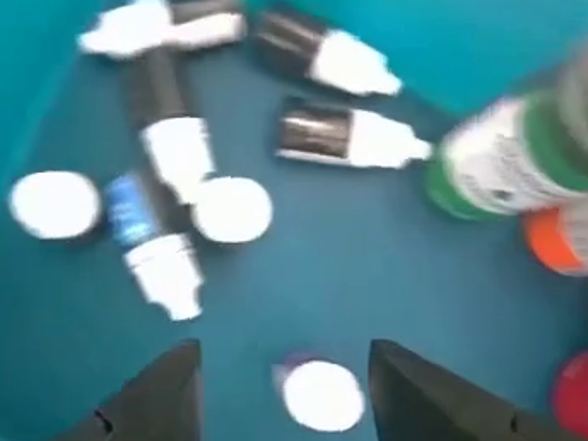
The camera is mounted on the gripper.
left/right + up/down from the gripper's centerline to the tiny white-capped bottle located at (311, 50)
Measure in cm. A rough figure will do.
1 cm to the right, 6 cm up.
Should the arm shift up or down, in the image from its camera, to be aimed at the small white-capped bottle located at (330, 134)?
Up.
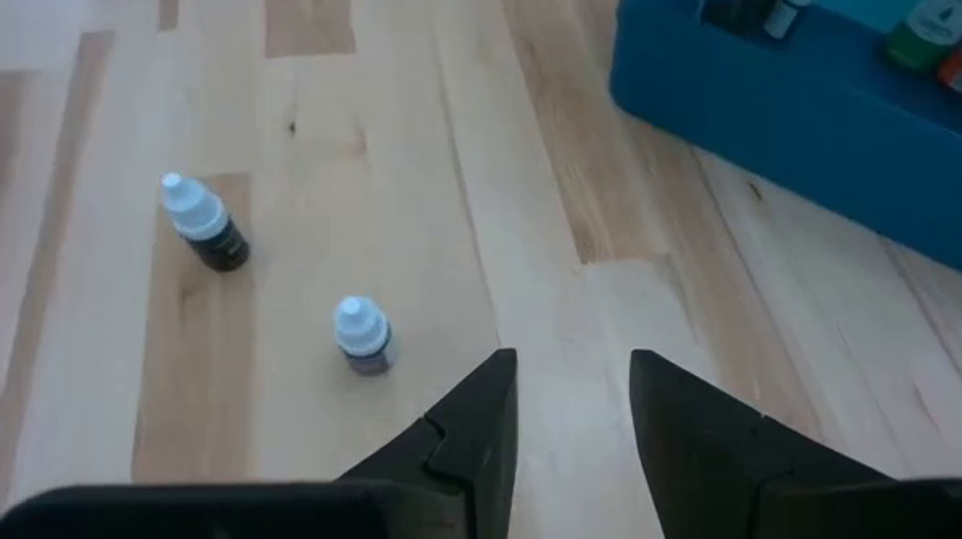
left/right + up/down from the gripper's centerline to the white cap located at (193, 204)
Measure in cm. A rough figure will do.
13 cm to the left, 2 cm up.
